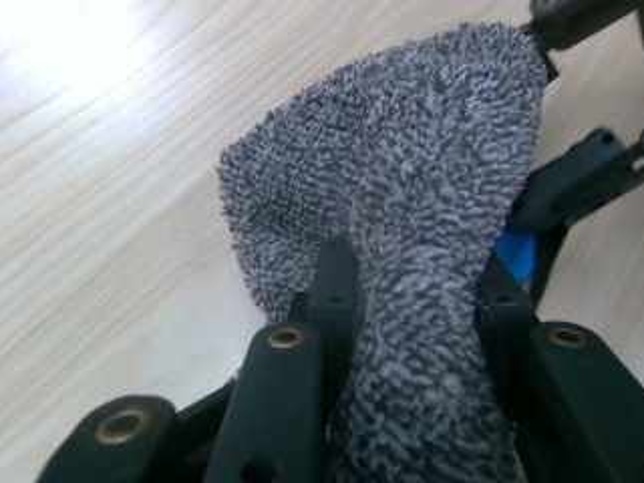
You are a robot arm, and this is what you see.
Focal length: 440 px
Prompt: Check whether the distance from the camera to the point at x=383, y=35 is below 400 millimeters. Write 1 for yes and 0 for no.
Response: 1

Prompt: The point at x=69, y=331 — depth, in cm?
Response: ~15.2 centimeters

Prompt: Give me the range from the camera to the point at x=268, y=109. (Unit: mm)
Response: ~191 millimeters

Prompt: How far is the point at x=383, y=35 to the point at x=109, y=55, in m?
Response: ~0.126 meters

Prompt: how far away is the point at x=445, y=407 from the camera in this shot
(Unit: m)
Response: ~0.063 meters

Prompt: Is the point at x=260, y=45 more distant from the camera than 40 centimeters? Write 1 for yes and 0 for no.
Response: 0

